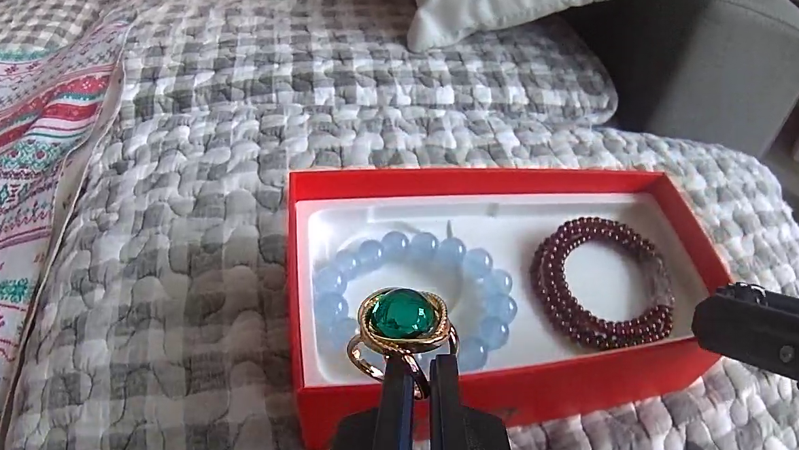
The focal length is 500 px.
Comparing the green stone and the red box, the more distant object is the red box.
